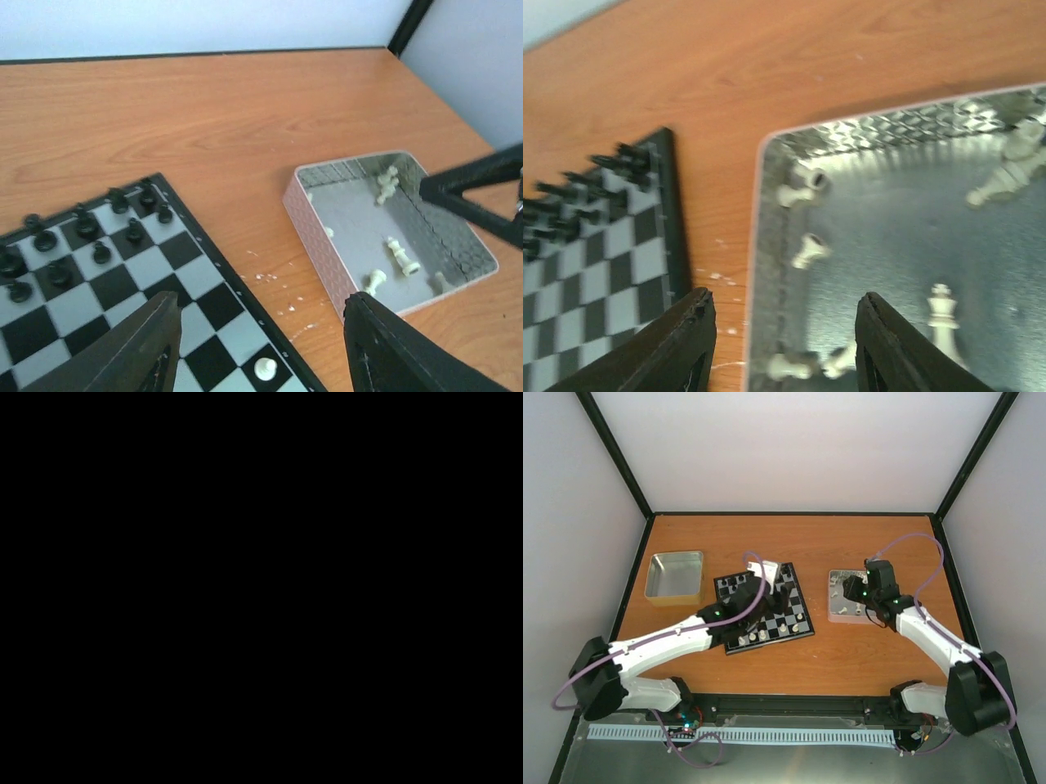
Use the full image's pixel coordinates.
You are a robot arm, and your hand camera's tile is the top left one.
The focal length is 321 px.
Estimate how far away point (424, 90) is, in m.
0.615
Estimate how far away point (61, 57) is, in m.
0.476
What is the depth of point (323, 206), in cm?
38.2
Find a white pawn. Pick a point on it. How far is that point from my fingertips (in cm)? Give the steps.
Where the fingertips would meet: at (263, 313), depth ≈ 9.5 cm
White pawn: at (263, 370), depth ≈ 24.3 cm
Ahead = object depth - fingertip depth = 24.3 - 9.5 = 14.8 cm
Right of the fingertips ≈ 0.2 cm
Down from the fingertips ≈ 9.8 cm
Straight-line distance = √(ahead² + right² + down²) = √(14.8² + 0.2² + 9.8²) = 17.8 cm
